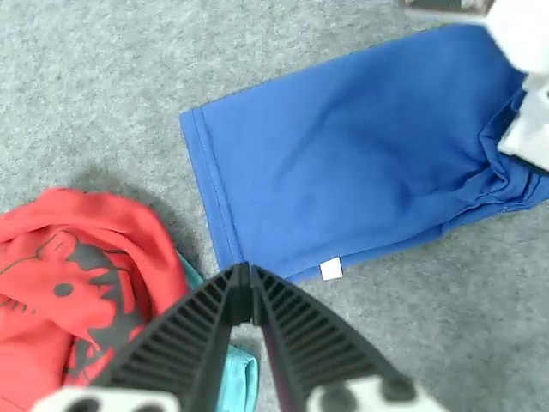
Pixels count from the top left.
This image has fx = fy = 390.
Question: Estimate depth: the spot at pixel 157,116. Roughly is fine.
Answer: It's roughly 0.31 metres from the lens.

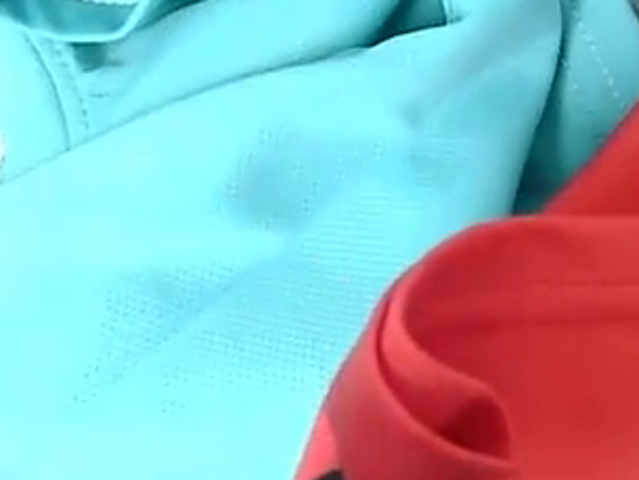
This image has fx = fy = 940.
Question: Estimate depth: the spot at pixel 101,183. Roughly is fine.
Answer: It's roughly 0.18 metres from the lens.

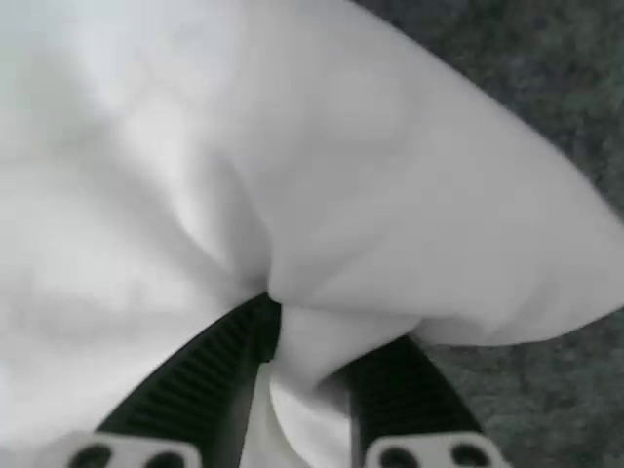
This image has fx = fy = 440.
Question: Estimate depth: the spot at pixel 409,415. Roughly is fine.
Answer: It's roughly 0.10 metres from the lens.

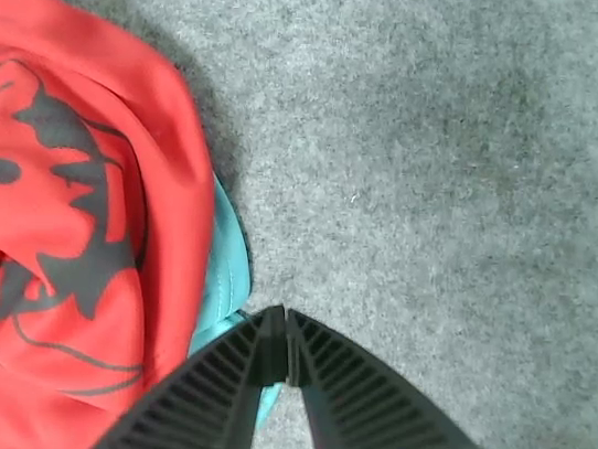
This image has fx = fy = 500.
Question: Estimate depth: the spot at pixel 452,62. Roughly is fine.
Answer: It's roughly 0.22 metres from the lens.

